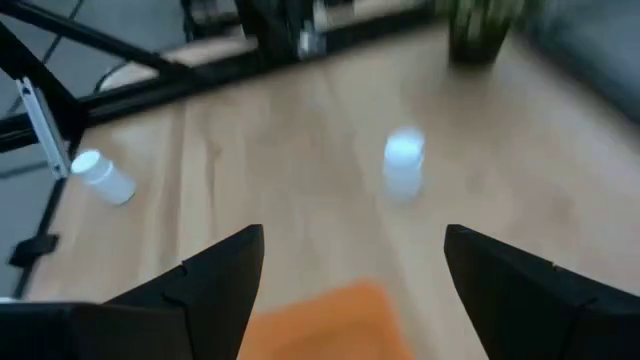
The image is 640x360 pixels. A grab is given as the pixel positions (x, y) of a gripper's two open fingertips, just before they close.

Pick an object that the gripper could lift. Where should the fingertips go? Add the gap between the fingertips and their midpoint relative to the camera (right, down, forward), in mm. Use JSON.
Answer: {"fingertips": [[81, 192], [123, 161]], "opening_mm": 60, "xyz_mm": [-282, -7, 414]}

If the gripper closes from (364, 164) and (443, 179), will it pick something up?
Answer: Yes

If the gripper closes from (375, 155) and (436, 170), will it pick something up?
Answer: Yes

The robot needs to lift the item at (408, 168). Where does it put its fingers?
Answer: [[375, 167], [430, 172]]

